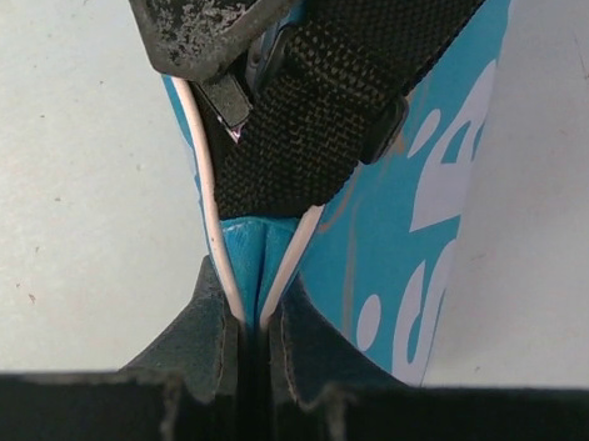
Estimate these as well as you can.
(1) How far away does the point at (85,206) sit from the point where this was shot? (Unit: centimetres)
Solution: 26.8 cm
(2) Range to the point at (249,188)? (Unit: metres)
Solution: 0.099 m
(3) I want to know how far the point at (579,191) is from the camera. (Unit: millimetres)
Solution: 337 mm
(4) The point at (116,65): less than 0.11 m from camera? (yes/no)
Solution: no
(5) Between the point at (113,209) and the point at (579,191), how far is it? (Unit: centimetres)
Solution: 27.5 cm
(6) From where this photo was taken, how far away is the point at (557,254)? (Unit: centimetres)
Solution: 34.0 cm
